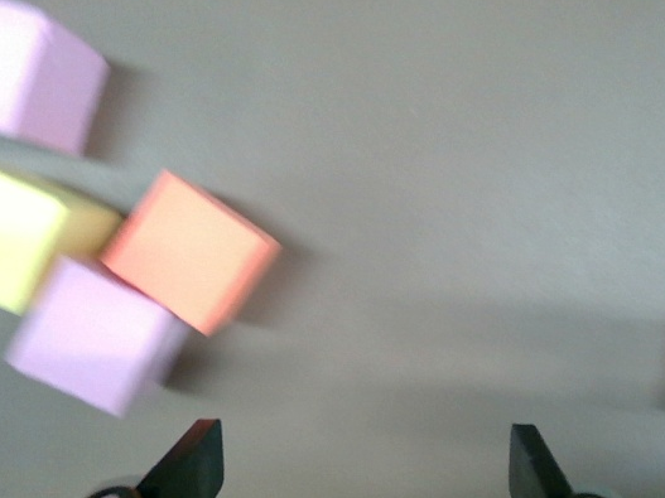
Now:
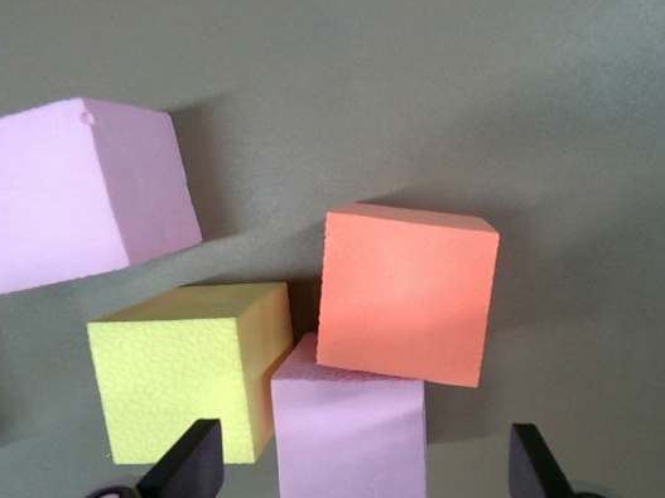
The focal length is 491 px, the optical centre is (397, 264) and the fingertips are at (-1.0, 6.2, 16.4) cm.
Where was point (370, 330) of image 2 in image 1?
[148, 257]
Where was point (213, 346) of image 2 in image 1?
[40, 216]
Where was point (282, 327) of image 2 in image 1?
[96, 237]
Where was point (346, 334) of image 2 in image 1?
[131, 251]
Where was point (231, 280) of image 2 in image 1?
[82, 192]
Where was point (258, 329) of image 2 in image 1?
[78, 225]
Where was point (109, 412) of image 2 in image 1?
out of view
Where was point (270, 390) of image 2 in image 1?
[57, 262]
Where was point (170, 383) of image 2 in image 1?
out of view
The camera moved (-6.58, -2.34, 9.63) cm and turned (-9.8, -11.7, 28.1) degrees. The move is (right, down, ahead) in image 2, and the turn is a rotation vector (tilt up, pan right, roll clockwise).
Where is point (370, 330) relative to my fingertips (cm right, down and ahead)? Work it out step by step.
Same point in image 1: (148, 257)
Lens distortion: small
With the camera's turn undone = (148, 257) rotated by (9.8, 11.7, -28.1) degrees = (265, 266)
Shift in x = 265 - 370 = -105 px
Pixels from centre = 265 - 397 = -132 px
Depth = (focal length × move right - pixels from centre × move ahead) / shift = (491 × (-6.58) - (-132) × 9.63) / (-105) = (-3230.78 - (-1271.16)) / (-105) = -1959.62 / (-105) = 18.7 cm
Right of the camera = (x - centre x) × depth / focal length = (370 - 397) × 18.7 / 491 = -1.0 cm
Down from the camera = (y - centre y) × depth / focal length = (330 - 264) × 18.7 / 491 = 2.5 cm
From the fingertips = (right, down, depth) - fingertips = (-1.0, 2.5, 18.7) - (-1.0, 6.2, 16.4) = (0.0, -3.7, 2.3) cm
Between the fingers? no
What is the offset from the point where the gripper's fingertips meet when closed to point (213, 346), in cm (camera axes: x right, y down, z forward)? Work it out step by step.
Same point in image 1: (40, 216)
Lens distortion: small
With the camera's turn undone = (40, 216) rotated by (9.8, 11.7, -28.1) degrees = (169, 277)
Shift in y = 277 - 346 = -69 px
Pixels from centre = 277 - 264 = 13 px
Depth = (focal length × move down - pixels from centre × move ahead) / shift = (491 × (-2.34) - 13 × 9.63) / (-69) = (-1148.94 - 125.19) / (-69) = -1274.13 / (-69) = 18.5 cm
Right of the camera = (x - centre x) × depth / focal length = (213 - 397) × 18.5 / 491 = -6.9 cm
Down from the camera = (y - centre y) × depth / focal length = (346 - 264) × 18.5 / 491 = 3.1 cm
From the fingertips = (right, down, depth) - fingertips = (-6.9, 3.1, 18.5) - (-1.0, 6.2, 16.4) = (-5.9, -3.1, 2.1) cm
Between the fingers? no
